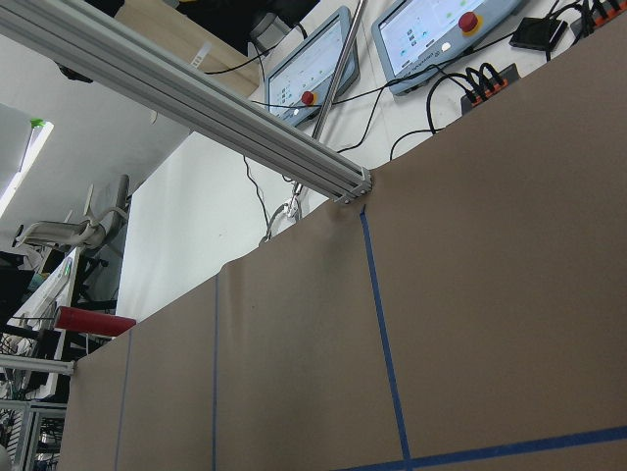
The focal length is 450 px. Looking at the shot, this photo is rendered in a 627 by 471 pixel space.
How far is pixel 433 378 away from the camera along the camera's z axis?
1.730 ft

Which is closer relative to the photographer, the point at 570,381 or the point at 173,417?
the point at 570,381

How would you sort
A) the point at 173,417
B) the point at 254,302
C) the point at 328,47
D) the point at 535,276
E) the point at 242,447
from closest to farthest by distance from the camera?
the point at 535,276, the point at 242,447, the point at 254,302, the point at 173,417, the point at 328,47

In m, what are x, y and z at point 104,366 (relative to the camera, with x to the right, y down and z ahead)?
(-0.578, 0.363, 1.243)

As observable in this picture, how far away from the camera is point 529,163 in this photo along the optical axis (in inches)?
20.42

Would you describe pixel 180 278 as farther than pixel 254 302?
Yes

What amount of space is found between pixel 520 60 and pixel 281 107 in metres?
0.581

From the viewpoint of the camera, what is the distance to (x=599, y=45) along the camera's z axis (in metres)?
0.499

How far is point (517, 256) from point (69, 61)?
507mm

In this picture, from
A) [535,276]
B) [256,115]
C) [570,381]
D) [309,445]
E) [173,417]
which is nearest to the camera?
[570,381]

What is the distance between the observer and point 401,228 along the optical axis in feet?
2.059

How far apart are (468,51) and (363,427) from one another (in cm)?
61.0

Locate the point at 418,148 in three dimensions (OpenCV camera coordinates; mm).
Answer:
(148, -121, 645)

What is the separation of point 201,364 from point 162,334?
0.208 m

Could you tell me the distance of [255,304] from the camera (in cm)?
82.1

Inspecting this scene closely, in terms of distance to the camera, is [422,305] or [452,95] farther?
[452,95]

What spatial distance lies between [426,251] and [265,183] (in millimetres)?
614

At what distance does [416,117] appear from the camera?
81.1cm

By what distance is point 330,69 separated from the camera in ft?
3.295

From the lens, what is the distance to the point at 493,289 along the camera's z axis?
50.6 cm

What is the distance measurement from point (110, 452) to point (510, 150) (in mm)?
1085

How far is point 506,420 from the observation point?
1.495 ft

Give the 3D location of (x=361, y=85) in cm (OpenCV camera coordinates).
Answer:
(9.7, -31.1, 95.2)
